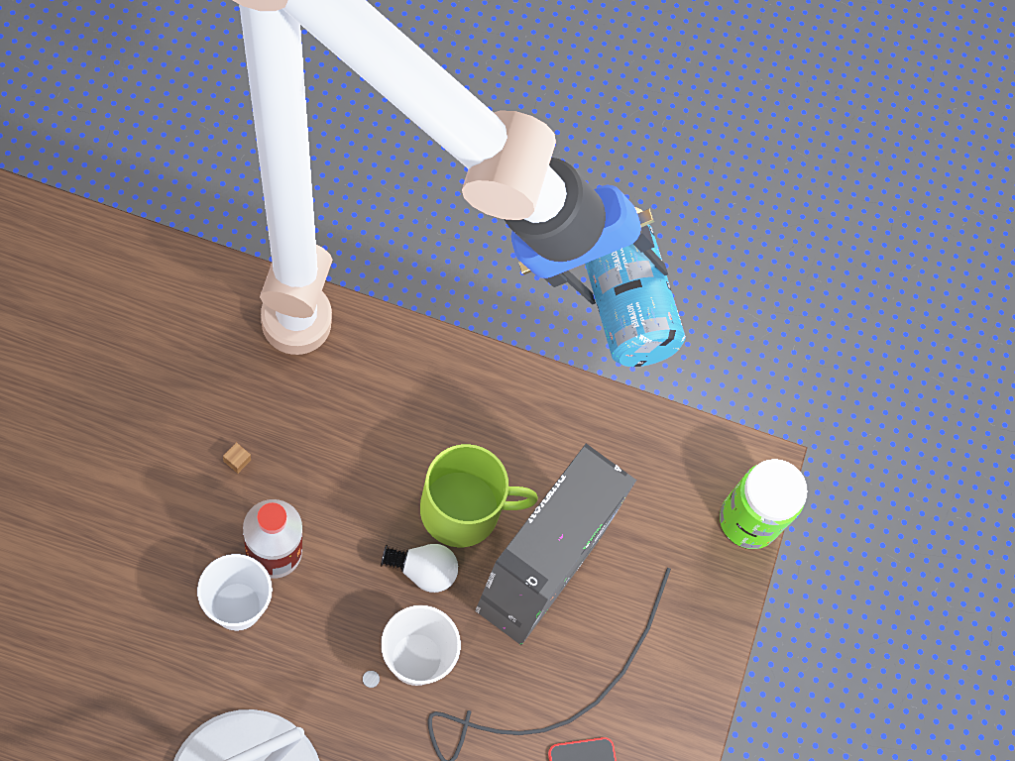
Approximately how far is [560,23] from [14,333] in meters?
1.313

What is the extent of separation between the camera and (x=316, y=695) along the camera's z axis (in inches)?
74.30

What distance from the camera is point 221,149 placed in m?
2.838

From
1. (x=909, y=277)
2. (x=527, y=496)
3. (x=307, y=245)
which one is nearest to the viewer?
(x=307, y=245)

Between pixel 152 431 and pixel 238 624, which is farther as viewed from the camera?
pixel 152 431

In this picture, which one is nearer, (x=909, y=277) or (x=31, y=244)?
(x=31, y=244)

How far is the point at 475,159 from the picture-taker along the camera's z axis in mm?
1400

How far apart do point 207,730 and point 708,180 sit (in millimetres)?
1433

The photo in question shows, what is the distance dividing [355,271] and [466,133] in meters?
1.417

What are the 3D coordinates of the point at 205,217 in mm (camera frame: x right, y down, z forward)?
(-479, -259, 2794)

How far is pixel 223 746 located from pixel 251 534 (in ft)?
0.738

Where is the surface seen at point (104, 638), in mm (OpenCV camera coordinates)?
(-431, 276, 1883)

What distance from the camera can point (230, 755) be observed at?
1.838 meters

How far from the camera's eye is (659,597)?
196.1 centimetres

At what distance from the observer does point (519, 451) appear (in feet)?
6.585

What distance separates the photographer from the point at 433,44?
2.948m

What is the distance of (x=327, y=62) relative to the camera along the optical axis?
2913 mm
